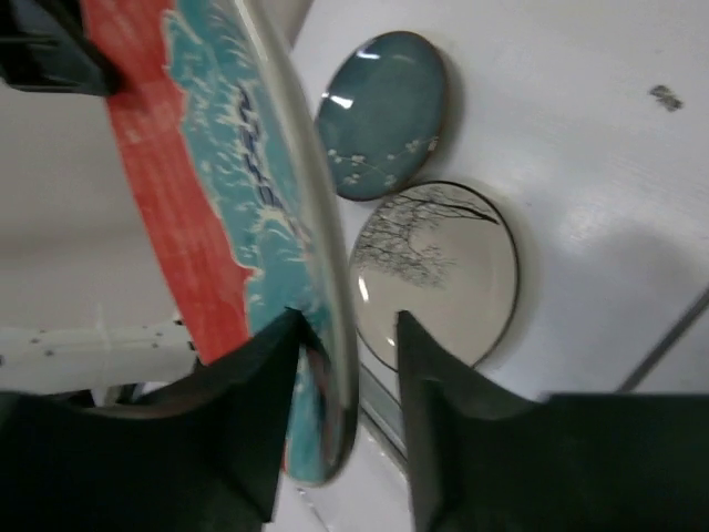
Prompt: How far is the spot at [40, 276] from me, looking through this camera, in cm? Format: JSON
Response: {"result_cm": 67.8}

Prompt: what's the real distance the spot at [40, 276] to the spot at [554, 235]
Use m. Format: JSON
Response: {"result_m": 0.742}

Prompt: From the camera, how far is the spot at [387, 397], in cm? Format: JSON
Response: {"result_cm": 51.3}

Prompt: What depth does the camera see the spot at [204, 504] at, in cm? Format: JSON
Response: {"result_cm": 6.8}

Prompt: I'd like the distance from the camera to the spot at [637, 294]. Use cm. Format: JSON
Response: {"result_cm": 35.4}

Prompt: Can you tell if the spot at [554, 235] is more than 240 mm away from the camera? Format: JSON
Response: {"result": true}

